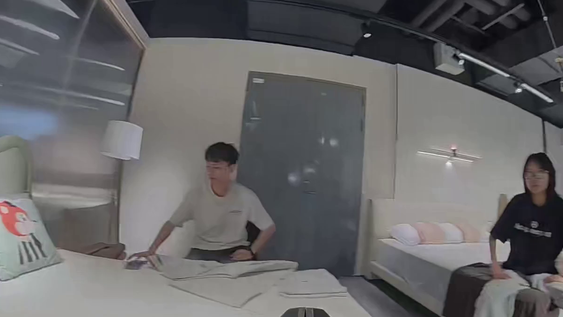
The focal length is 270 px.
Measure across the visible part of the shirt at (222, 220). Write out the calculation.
Actual span ≈ 48.8 cm
Opposite edges: (196, 187), (242, 245)
Apparent span = √((242 - 196)² + (245 - 187)²) = 74 px
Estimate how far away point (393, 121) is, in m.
3.221
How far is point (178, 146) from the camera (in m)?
2.672
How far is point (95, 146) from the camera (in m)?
1.945
